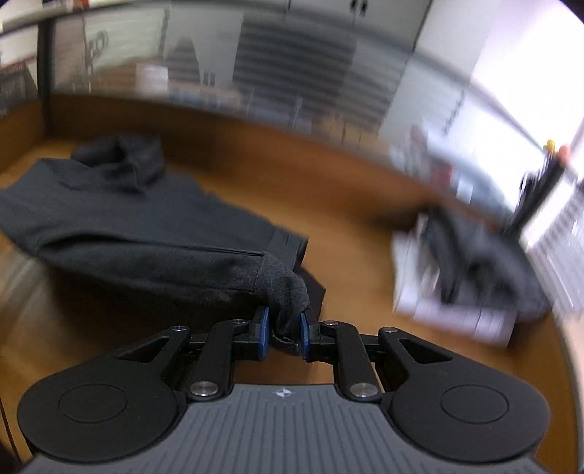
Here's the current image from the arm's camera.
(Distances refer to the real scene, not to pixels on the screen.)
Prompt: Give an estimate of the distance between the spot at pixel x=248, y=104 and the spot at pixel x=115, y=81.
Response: 31.7 cm

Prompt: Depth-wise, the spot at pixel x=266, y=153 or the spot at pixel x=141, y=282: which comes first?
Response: the spot at pixel x=141, y=282

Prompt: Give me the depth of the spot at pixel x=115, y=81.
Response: 39.7 cm

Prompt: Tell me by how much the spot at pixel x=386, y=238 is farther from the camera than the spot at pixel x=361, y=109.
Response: 9.7 cm

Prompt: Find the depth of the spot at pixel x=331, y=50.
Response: 36.8 cm

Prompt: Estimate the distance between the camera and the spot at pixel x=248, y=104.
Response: 42.3 cm

